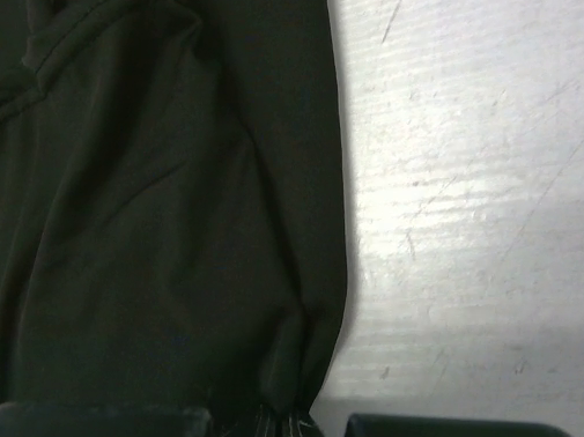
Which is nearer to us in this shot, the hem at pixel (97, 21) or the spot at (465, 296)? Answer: spot at (465, 296)
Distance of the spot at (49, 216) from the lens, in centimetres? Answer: 18.0
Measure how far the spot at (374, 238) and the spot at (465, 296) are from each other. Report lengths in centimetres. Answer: 2.9
